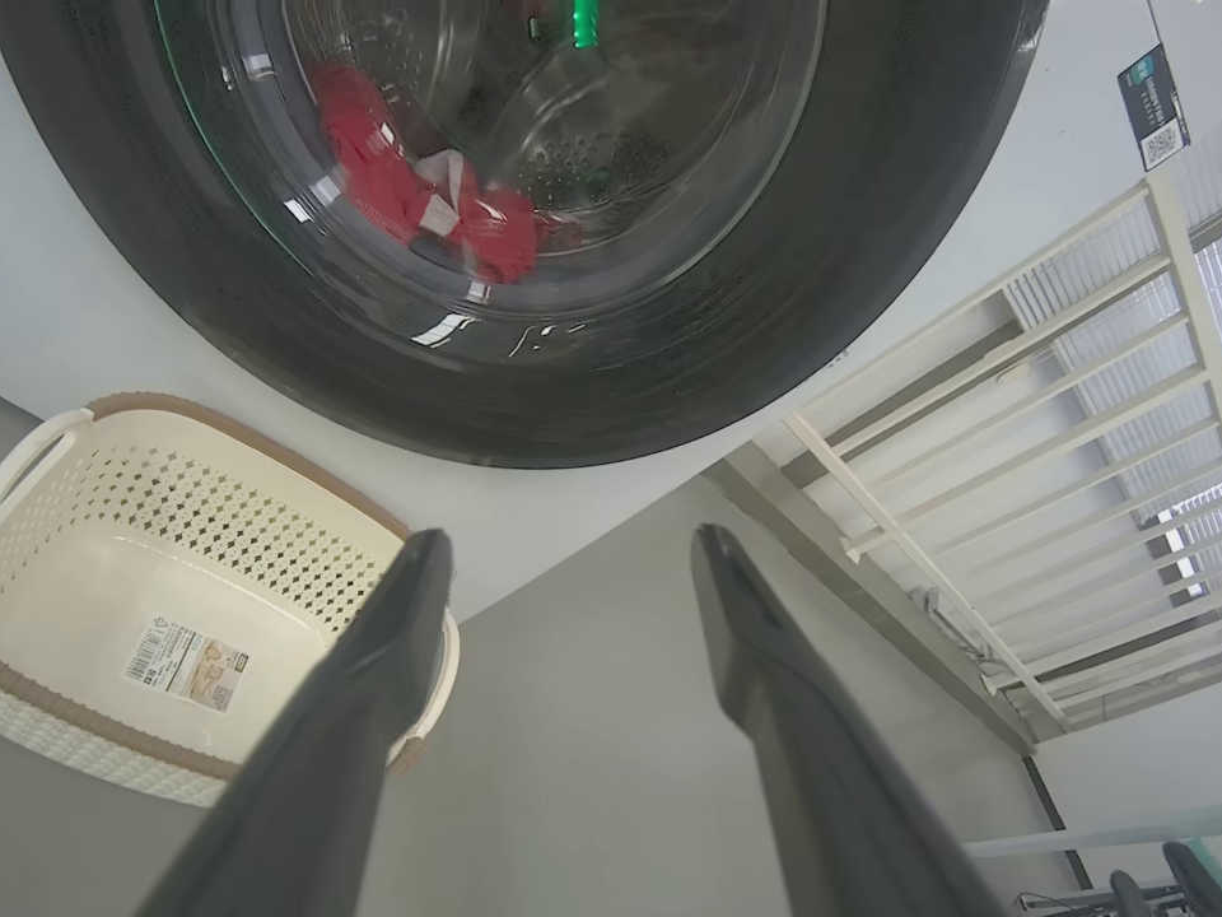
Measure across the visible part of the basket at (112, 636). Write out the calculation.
Actual size: about 24.8 cm
Edge pixels: (36, 751), (250, 430)
Apparent size = sqrt((250 - 36)^2 + (751 - 430)^2) = 386 px
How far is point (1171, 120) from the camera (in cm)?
33.1
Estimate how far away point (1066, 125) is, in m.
0.335
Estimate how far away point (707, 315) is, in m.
0.388
